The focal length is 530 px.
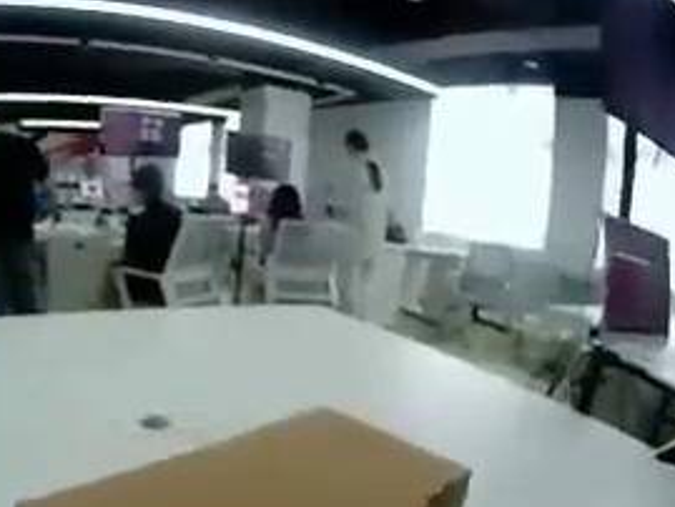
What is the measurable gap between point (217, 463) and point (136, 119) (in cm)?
342.4

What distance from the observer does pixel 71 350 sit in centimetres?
80.2

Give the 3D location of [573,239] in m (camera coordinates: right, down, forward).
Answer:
(2.300, -0.243, 4.793)

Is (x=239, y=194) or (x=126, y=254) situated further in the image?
(x=239, y=194)

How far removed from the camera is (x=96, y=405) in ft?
1.976

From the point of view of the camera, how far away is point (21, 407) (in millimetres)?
555

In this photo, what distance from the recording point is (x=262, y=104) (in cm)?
659.5

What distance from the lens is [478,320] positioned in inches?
189.41

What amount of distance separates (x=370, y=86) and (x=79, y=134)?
3.648 metres

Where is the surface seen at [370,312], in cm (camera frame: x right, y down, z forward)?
(25.4, 44.4, 409.3)

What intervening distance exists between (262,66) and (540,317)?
4.683 m

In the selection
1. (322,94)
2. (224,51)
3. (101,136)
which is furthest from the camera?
(322,94)

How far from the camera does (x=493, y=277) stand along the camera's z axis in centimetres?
495.2

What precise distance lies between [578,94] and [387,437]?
5363 millimetres

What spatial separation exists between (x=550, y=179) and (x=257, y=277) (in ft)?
10.510

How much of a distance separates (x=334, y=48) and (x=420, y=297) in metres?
2.555

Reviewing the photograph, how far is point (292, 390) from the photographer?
77.3 centimetres

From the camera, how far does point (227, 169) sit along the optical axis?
12.558 ft

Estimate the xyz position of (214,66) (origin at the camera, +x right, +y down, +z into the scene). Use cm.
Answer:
(-135.6, -234.4, 615.0)

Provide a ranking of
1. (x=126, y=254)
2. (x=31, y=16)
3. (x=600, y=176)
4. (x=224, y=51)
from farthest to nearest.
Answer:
(x=224, y=51) > (x=600, y=176) > (x=31, y=16) > (x=126, y=254)

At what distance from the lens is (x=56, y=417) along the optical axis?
21.46 inches

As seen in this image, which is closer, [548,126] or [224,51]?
[548,126]

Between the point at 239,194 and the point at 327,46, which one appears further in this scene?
the point at 327,46
